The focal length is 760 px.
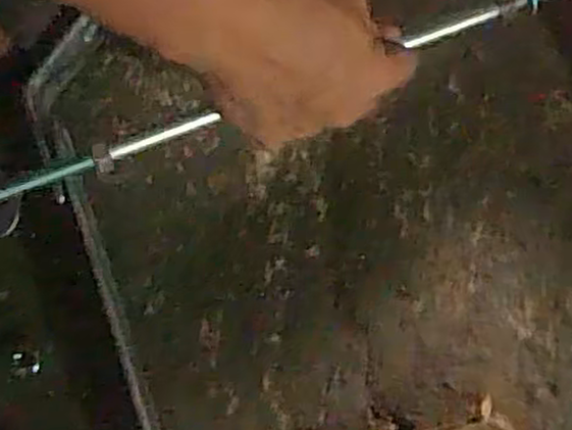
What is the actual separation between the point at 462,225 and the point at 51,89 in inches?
11.24

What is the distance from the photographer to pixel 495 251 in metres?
0.513

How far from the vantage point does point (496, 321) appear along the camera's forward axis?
504 millimetres

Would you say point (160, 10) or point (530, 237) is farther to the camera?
point (530, 237)

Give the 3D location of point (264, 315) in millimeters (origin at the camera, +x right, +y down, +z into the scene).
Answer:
(-15, 64, 501)

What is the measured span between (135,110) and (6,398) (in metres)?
0.205

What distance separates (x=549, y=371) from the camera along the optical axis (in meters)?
0.502

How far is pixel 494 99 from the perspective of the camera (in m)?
0.528

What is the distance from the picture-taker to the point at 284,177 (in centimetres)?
51.3

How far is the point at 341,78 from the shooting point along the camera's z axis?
403 mm

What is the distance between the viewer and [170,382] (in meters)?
0.492

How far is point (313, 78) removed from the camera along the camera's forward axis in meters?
0.399

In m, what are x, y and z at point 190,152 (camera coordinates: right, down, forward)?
(-0.065, -0.042, 0.510)

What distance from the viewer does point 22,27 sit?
1.583ft

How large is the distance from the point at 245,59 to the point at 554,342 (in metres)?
0.274

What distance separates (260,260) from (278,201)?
0.041 meters

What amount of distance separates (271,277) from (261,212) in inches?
1.69

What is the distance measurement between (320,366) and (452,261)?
0.109 m

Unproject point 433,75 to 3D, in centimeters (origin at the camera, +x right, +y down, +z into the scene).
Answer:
(9.9, -9.5, 52.2)

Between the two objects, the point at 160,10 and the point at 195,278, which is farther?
the point at 195,278

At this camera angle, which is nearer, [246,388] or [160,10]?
[160,10]
